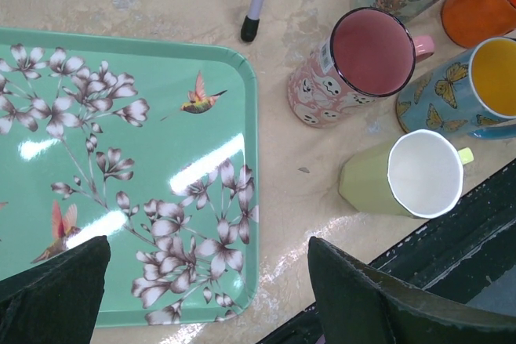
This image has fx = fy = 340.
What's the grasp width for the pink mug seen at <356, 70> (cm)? 7.6 cm
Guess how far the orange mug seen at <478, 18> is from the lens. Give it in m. 0.417 m
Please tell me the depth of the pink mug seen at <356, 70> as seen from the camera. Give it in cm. 32.5 cm
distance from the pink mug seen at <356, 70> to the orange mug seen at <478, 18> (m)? 0.234 m
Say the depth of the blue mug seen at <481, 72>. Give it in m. 0.371 m
